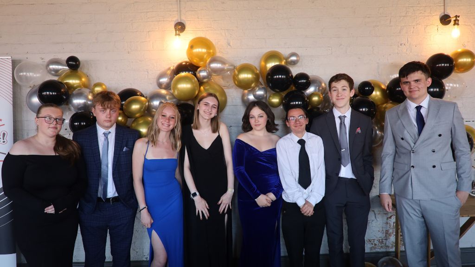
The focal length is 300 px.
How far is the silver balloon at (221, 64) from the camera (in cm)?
269.1
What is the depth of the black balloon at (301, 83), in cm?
270.5
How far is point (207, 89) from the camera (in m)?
2.803
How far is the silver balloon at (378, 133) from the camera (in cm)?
280.3
